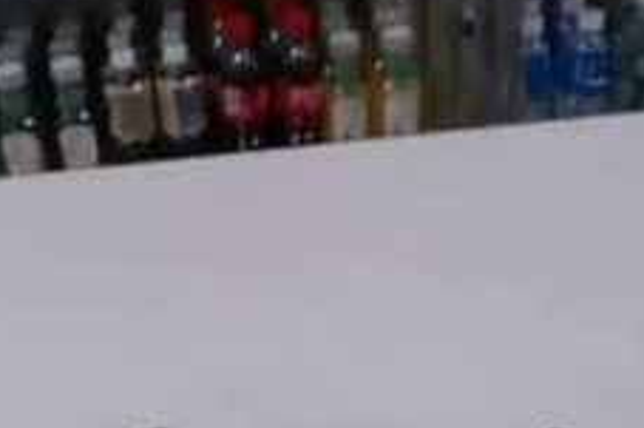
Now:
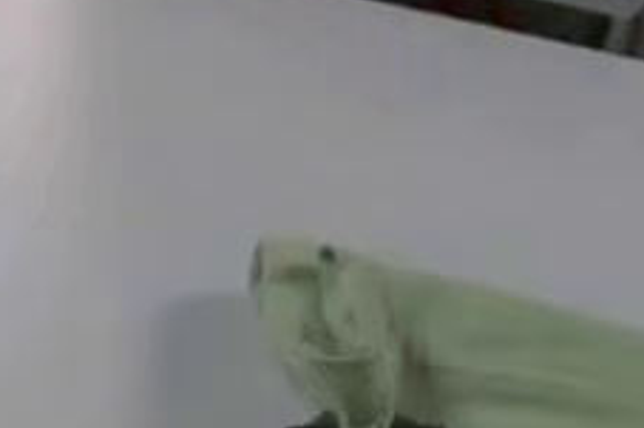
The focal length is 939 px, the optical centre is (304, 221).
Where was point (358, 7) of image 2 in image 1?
[190, 190]
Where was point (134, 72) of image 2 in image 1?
out of view
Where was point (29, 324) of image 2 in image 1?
out of view
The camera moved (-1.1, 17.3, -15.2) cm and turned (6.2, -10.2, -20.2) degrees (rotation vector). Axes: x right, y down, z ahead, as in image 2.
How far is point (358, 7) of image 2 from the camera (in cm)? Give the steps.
In image 1: (190, 190)
Lens distortion: small
With the camera's turn undone = (190, 190) rotated by (-6.2, 10.2, 20.2) degrees = (354, 282)
Parallax in y = 282 − 7 = 275 px
Pixels from centre = 282 − 221 = 61 px
Depth = (focal length × move down − pixels from centre × move ahead) ÷ parallax = (939 × 17.3 − 61 × (-15.2)) ÷ 275 = (16244.7 − (-927.2)) ÷ 275 = 17171.9 ÷ 275 = 62.4 cm
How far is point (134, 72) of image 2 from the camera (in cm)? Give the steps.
In image 1: out of view, so can't triangulate
Estimated depth ≈ 44.7 cm
